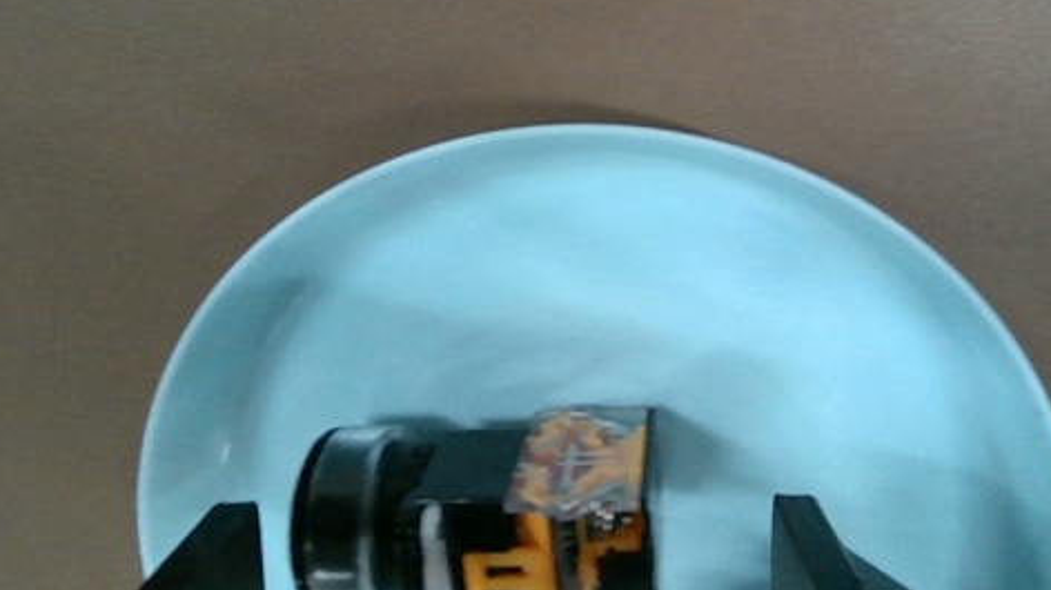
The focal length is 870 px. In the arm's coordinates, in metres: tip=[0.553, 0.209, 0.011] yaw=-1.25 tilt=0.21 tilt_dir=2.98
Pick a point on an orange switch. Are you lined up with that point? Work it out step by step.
Orange switch: pixel (537, 546)
Going straight down, the gripper lands at: (523, 516)
Error right in the picture ≈ 0.005 m
Error up in the picture ≈ 0.006 m (measured parallel to the ground, though from here the point appears below the landing spot)
Picture right, in the arm's axes = (cos(yaw), sin(yaw)) = (cos(-1.25), sin(-1.25)) = (0.315, -0.949)
Picture up, in the arm's axes = (-sin(yaw), cos(yaw)) = (0.949, 0.315)
Move = error right × picture right + error up × picture up = 0.005 × (0.315, -0.949) + 0.006 × (0.949, 0.315) = (0.007, -0.003) m
Target = tip + move = (0.553, 0.209) + (0.007, -0.003) = (0.560, 0.206) m
Length of the move = √(0.007² + (-0.003)²) = 0.008 m
Lined up (within 0.02 m)? 0.008 < 0.02, so yes
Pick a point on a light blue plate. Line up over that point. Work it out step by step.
Light blue plate: pixel (749, 292)
Going straight down, the gripper lands at: (523, 516)
Error right in the picture ≈ 0.043 m
Error up in the picture ≈ 0.038 m
Picture right, in the arm's axes = (cos(yaw), sin(yaw)) = (cos(-1.25), sin(-1.25)) = (0.315, -0.949)
Picture up, in the arm's axes = (-sin(yaw), cos(yaw)) = (0.949, 0.315)
Move = error right × picture right + error up × picture up = 0.043 × (0.315, -0.949) + 0.038 × (0.949, 0.315) = (0.050, -0.029) m
Target = tip + move = (0.553, 0.209) + (0.050, -0.029) = (0.603, 0.180) m
Length of the move = √(0.050² + (-0.029)²) = 0.058 m
Lined up to begin with (within 0.02 m)? 0.058 ≥ 0.02, so no
